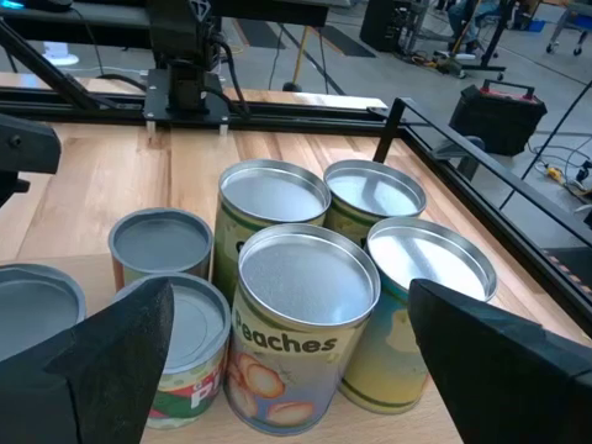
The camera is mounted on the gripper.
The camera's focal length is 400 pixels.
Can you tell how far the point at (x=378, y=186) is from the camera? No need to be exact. It's about 28 cm away.
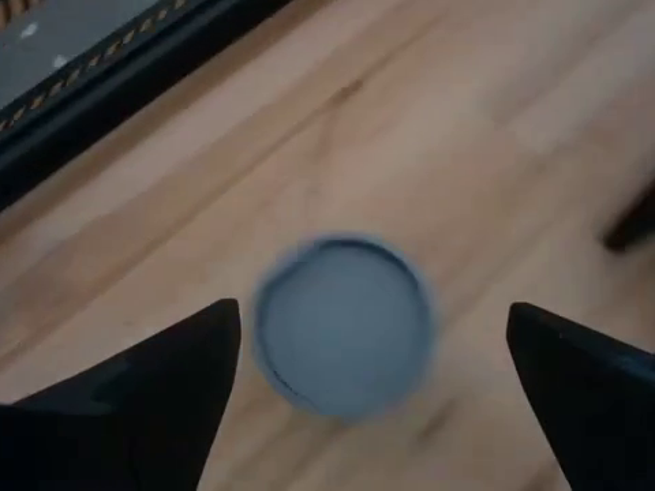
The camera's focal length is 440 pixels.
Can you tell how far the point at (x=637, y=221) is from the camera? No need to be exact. It's about 17 cm away.
